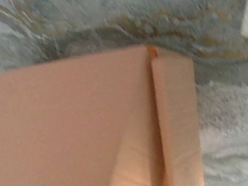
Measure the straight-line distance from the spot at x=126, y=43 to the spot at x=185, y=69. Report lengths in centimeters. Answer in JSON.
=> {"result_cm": 4.5}
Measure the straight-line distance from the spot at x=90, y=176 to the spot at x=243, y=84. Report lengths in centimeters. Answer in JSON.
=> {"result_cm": 9.8}
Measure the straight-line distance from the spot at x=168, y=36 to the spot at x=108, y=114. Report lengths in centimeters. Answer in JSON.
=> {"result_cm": 6.5}
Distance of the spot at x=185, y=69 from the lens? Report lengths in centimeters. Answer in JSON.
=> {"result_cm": 15.2}
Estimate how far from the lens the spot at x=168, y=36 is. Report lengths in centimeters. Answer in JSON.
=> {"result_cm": 16.3}
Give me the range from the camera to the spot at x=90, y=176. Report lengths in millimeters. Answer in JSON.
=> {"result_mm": 116}
